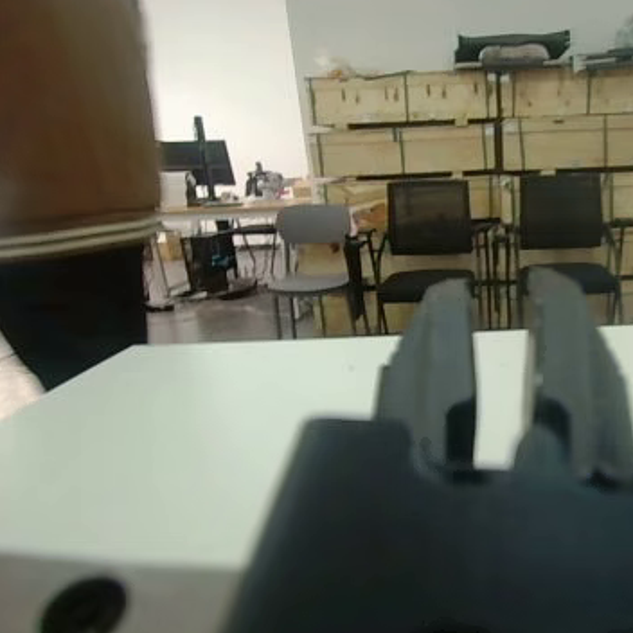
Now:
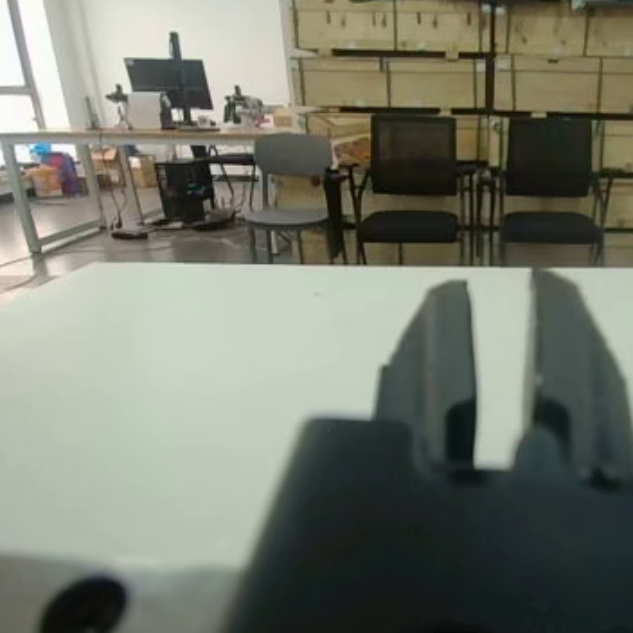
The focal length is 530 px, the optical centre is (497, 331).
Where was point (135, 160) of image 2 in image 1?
[162, 236]
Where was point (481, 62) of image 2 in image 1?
[489, 126]
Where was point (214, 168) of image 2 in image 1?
[237, 239]
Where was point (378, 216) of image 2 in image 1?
[397, 277]
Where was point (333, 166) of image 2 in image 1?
[352, 232]
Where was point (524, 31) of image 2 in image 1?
[528, 95]
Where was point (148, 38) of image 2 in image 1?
[173, 123]
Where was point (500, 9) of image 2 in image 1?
[505, 77]
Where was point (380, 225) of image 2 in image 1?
[399, 286]
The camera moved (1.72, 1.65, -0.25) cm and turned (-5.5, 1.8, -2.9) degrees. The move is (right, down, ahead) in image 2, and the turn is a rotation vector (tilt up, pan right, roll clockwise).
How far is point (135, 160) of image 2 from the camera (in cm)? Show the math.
In image 1: (162, 236)
Lens distortion: small
Without the rotation = (162, 236) rotated by (5.5, -1.8, 2.9) degrees = (137, 162)
Disparity in x = 137 - 135 = 2 px, too small to triangulate
Depth: about 380.8 cm
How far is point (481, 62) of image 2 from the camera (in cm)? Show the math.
In image 1: (489, 126)
Lens distortion: small
Without the rotation = (489, 126) rotated by (5.5, -1.8, 2.9) degrees = (484, 64)
Disparity in x = 484 - 481 = 3 px, too small to triangulate
Depth: about 285.9 cm
